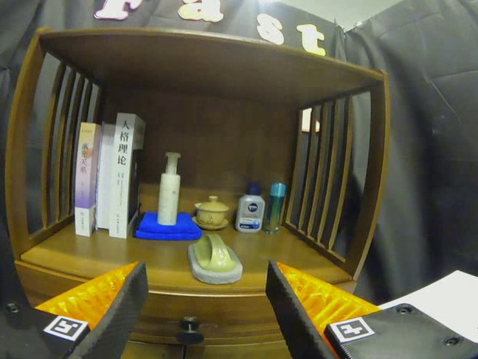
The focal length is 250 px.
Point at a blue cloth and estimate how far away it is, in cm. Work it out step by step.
Pixel: (182, 231)
Edge pixels: (138, 226), (196, 226)
Size in pixels = 196 - 138 = 58 px
True size ≈ 11.5 cm
Distance = focal length × true size / size in pixels = 250 × 11.5 / 58 = 49.6 cm
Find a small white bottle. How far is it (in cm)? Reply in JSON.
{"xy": [251, 203], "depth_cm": 55.1}
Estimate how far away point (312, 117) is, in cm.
55.0
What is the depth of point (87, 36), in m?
0.27
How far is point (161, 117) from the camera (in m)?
0.60
